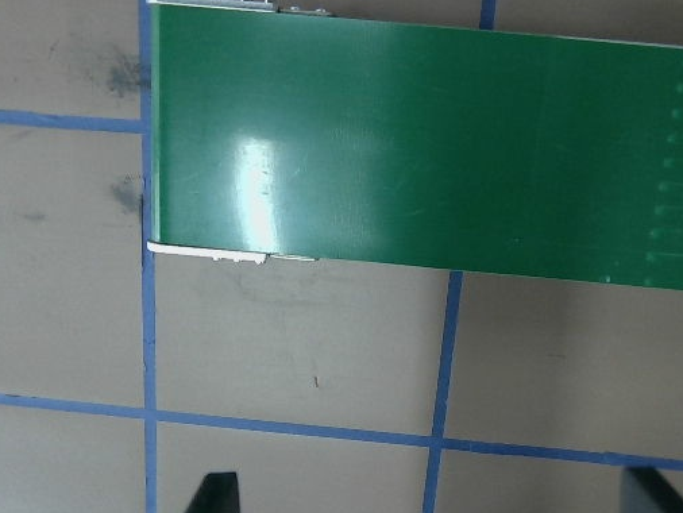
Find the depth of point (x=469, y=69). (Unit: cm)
approx. 37.4 cm
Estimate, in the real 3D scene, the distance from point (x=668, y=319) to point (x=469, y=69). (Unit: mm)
approx. 256 mm
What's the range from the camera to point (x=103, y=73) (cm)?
approx. 47.1 cm
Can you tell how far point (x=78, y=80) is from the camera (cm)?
approx. 47.4 cm
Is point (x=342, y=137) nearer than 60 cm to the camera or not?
yes
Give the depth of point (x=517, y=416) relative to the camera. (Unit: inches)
approx. 19.7 in
